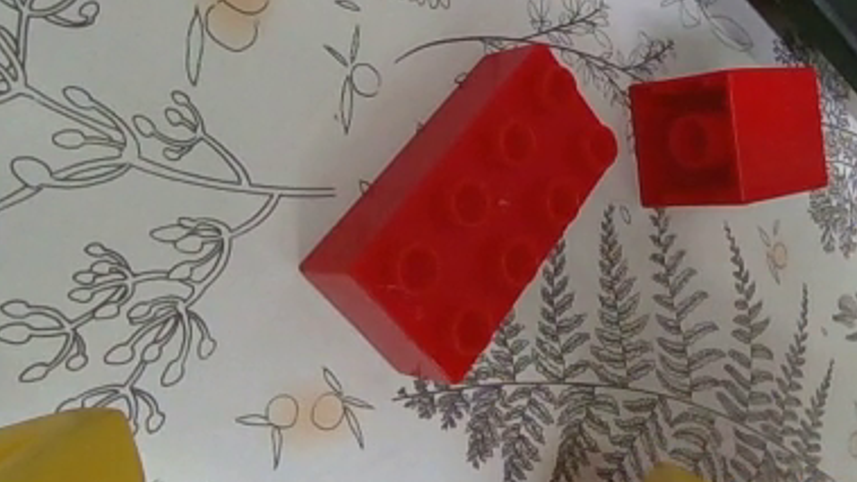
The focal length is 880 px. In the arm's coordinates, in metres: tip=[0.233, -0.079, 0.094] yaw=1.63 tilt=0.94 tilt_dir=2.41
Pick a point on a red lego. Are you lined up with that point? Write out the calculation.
Red lego: pixel (437, 252)
Where the gripper would land if it went straight down: (243, 374)
Offset right in the image ~ 0.025 m
Offset up in the image ~ 0.021 m
Image right, in the arm's axes = (cos(yaw), sin(yaw)) = (cos(1.63), sin(1.63)) = (-0.059, 0.998)
Image up, in the arm's axes = (-sin(yaw), cos(yaw)) = (-0.998, -0.059)
Move = offset right * image right + offset up * image up = 0.025 * (-0.059, 0.998) + 0.021 * (-0.998, -0.059) = (-0.022, 0.024) m
Target = tip + move = (0.233, -0.079) + (-0.022, 0.024) = (0.211, -0.055) m
Distance to move = sqrt((-0.022)**2 + 0.024**2) = 0.033 m
Lined up (within 0.02 m)? 0.033 >= 0.02, so no
